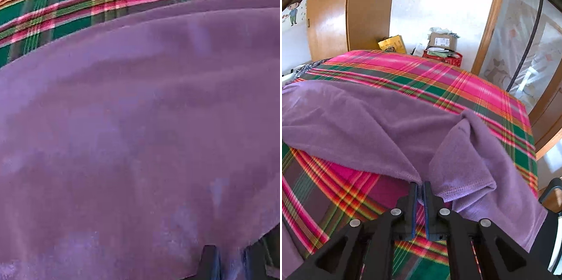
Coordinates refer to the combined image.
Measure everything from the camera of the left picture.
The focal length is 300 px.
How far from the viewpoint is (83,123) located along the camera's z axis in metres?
0.172

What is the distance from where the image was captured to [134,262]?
5.08 inches

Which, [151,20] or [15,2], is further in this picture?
[15,2]

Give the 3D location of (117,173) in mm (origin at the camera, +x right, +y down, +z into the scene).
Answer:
(-12, 17, 153)

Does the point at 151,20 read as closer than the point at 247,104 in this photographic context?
No

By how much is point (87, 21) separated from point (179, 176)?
16.4 centimetres

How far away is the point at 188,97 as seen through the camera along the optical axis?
17.0 cm

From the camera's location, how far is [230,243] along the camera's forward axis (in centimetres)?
12.6

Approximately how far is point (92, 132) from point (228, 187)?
0.081 meters

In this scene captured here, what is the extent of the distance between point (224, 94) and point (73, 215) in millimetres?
108

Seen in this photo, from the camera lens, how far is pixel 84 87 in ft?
0.611

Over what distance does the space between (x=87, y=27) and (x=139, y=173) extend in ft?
0.430

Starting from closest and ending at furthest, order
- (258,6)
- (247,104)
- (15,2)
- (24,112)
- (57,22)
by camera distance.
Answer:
1. (247,104)
2. (24,112)
3. (258,6)
4. (57,22)
5. (15,2)

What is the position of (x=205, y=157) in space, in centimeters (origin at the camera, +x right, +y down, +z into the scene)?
(3.4, 0.9, 15.0)

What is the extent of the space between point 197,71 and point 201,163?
0.063 meters

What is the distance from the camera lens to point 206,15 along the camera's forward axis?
19.3 centimetres

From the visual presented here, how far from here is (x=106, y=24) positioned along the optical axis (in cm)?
21.6

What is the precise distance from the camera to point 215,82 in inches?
6.80

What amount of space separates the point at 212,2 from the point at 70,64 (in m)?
0.117

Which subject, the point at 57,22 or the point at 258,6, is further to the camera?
the point at 57,22

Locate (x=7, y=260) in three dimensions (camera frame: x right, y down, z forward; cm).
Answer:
(-7.7, 5.9, 14.0)

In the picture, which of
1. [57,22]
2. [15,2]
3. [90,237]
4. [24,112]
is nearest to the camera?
[90,237]

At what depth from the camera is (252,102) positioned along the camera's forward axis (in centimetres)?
16.3
